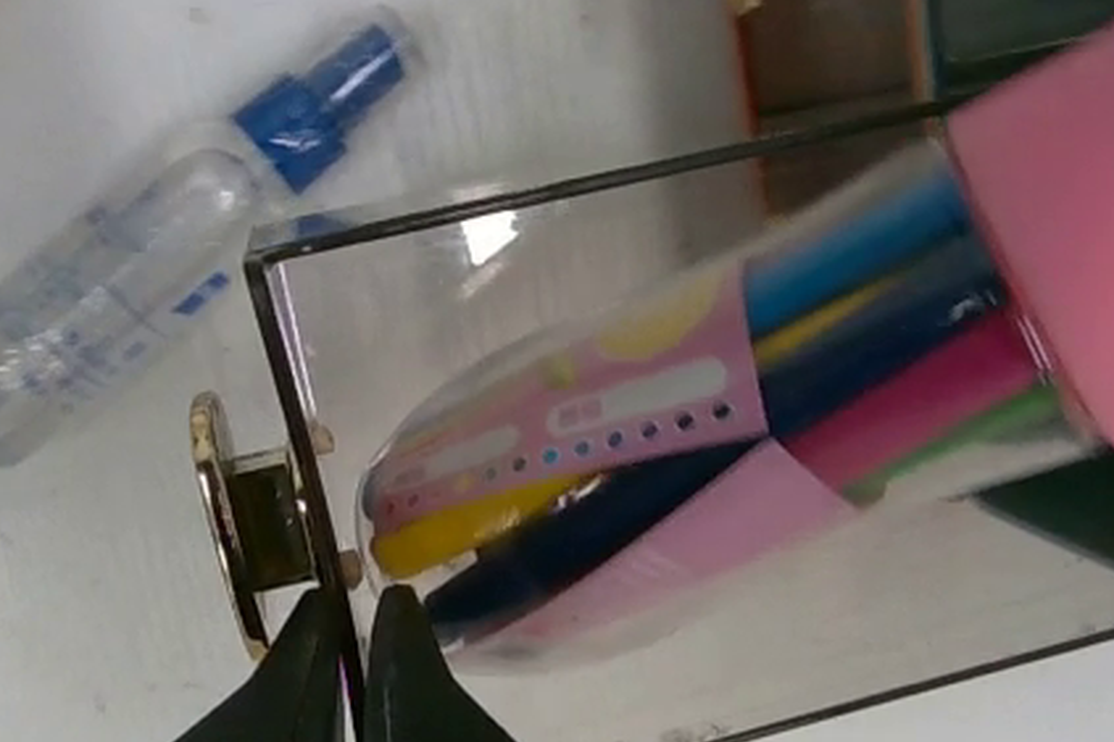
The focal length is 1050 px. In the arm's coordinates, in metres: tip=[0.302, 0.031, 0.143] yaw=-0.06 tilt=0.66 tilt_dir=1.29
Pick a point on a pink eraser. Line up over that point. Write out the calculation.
Pink eraser: at (1112, 211)
Going straight down, the gripper lands at: (359, 589)
Offset right in the picture ≈ 0.074 m
Offset up in the picture ≈ 0.055 m
Picture right, in the arm's axes = (cos(yaw), sin(yaw)) = (cos(-0.06), sin(-0.06)) = (0.998, -0.060)
Picture up, in the arm's axes = (-sin(yaw), cos(yaw)) = (0.060, 0.998)
Move = offset right × picture right + offset up × picture up = 0.074 × (0.998, -0.060) + 0.055 × (0.060, 0.998) = (0.077, 0.050) m
Target = tip + move = (0.302, 0.031) + (0.077, 0.050) = (0.379, 0.081) m
Length of the move = √(0.077² + 0.050²) = 0.092 m
Lined up already (within 0.02 m)? 0.092 ≥ 0.02, so no
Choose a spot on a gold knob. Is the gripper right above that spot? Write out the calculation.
Gold knob: at (222, 522)
Going straight down, the gripper lands at: (359, 589)
Offset right in the picture ≈ -0.020 m
Offset up in the picture ≈ 0.011 m
Picture right, in the arm's axes = (cos(yaw), sin(yaw)) = (cos(-0.06), sin(-0.06)) = (0.998, -0.060)
Picture up, in the arm's axes = (-sin(yaw), cos(yaw)) = (0.060, 0.998)
Move = offset right × picture right + offset up × picture up = -0.020 × (0.998, -0.060) + 0.011 × (0.060, 0.998) = (-0.019, 0.012) m
Target = tip + move = (0.302, 0.031) + (-0.019, 0.012) = (0.283, 0.043) m
Length of the move = √((-0.019)² + 0.012²) = 0.022 m
Lined up (within 0.02 m)? 0.022 ≥ 0.02, so no
